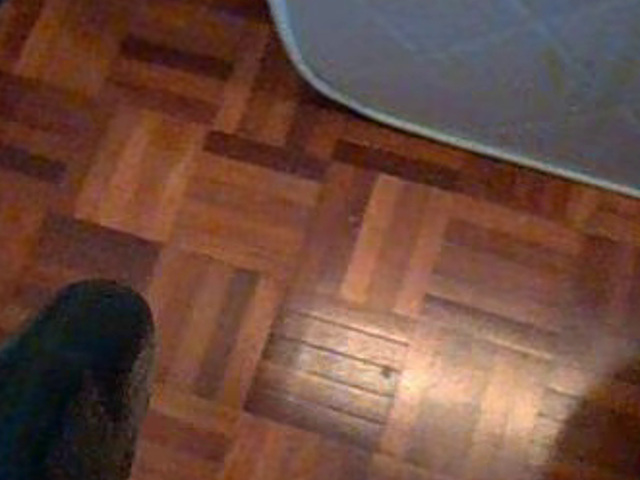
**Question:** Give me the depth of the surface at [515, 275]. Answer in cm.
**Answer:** About 68.1 cm.

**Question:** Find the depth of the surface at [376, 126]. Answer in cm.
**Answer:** About 73.6 cm.

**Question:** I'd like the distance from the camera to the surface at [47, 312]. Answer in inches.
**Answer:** About 3.5 in.

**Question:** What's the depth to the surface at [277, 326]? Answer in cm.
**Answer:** About 69.2 cm.

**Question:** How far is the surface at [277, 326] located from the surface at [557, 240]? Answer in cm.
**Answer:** About 25.9 cm.

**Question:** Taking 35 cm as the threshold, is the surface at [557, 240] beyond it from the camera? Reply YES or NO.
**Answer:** YES.

